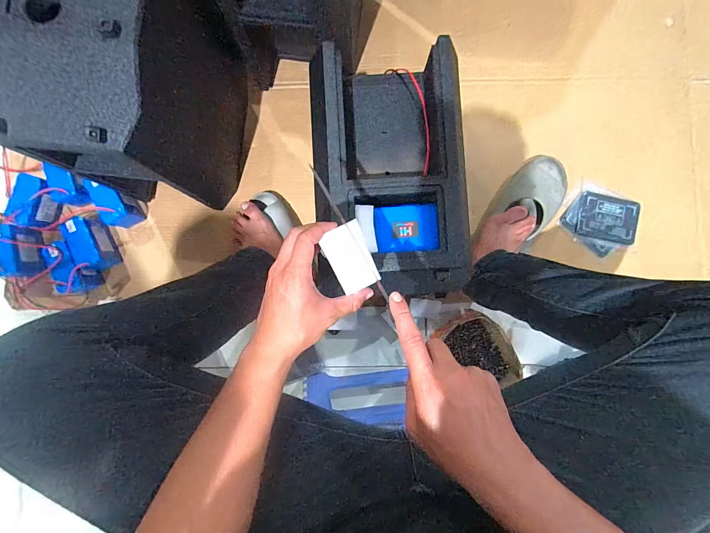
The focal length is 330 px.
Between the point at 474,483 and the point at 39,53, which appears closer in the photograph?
the point at 474,483

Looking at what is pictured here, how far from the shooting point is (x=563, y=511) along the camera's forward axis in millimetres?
259

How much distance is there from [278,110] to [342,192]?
456 mm

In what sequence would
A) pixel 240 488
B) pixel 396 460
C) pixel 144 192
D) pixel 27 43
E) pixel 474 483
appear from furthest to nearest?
1. pixel 144 192
2. pixel 27 43
3. pixel 396 460
4. pixel 240 488
5. pixel 474 483

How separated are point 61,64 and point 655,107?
1158 mm

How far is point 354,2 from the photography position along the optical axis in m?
0.792

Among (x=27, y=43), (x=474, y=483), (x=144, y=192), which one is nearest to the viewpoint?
(x=474, y=483)

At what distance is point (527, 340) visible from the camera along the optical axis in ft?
2.559

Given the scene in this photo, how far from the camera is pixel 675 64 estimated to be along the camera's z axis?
76.9cm

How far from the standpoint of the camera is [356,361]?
787mm

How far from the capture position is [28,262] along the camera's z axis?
741mm

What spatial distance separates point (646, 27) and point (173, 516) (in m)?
1.302

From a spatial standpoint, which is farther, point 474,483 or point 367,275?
point 367,275

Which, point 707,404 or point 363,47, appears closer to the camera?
point 707,404

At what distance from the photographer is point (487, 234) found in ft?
2.337

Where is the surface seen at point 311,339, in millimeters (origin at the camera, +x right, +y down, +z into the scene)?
(-45, 75, 341)

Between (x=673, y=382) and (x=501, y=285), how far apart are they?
12.08 inches

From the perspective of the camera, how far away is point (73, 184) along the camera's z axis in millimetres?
727

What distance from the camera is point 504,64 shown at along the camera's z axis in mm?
797

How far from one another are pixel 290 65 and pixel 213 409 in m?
0.797

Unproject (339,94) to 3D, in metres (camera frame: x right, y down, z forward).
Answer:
(-0.024, -0.254, 0.489)

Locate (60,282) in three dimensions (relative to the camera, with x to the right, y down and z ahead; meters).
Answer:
(-0.634, 0.034, 0.713)

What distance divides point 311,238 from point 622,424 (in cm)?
38.2
